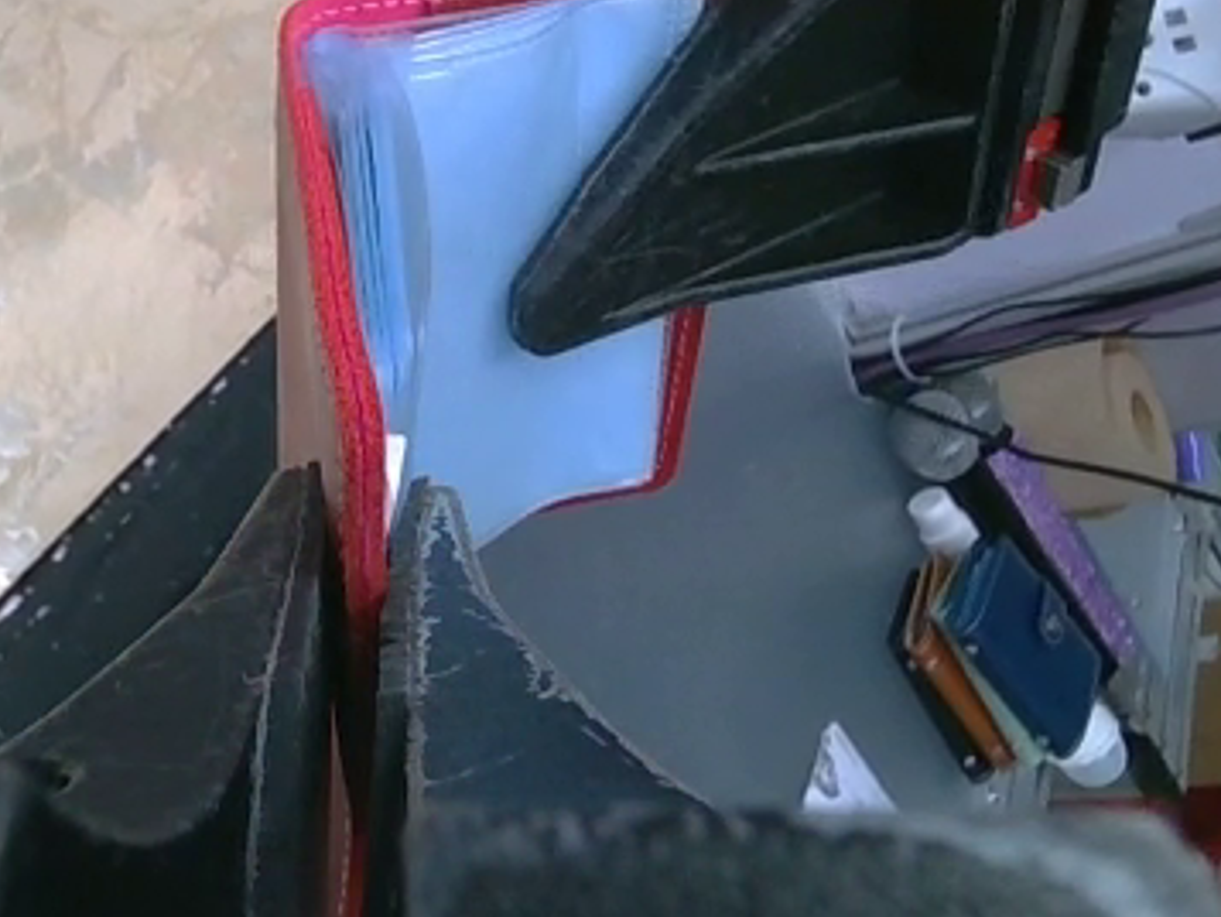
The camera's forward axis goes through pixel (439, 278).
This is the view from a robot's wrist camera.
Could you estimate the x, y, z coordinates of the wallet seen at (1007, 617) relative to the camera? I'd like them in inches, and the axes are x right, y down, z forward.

[12.6, 7.5, 29.4]

